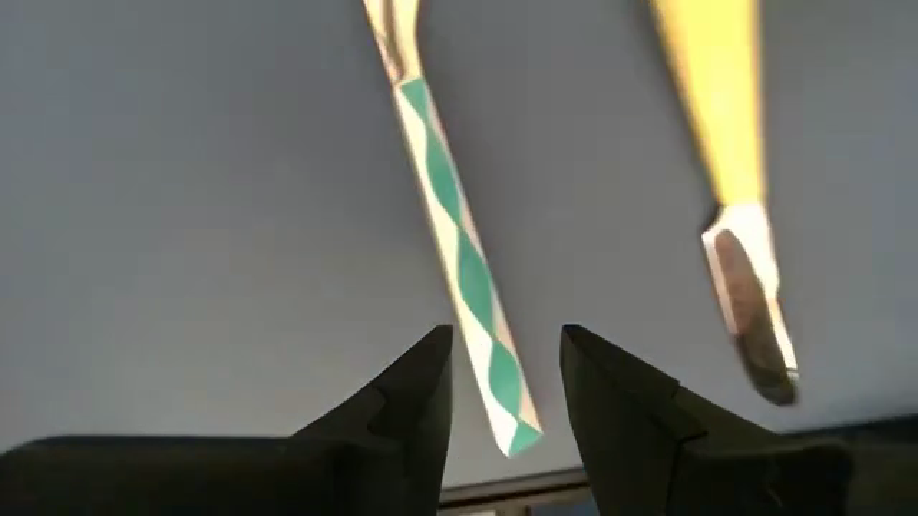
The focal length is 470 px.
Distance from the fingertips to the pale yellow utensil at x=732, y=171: 75 millimeters.
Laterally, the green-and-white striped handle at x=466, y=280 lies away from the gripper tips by 9 millimeters left.
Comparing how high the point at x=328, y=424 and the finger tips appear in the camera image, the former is lower.
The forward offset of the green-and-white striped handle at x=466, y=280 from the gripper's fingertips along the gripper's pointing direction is 23 millimeters.
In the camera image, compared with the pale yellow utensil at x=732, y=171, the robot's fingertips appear lower.
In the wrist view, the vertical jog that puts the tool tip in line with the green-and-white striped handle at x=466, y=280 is 7 millimeters up.
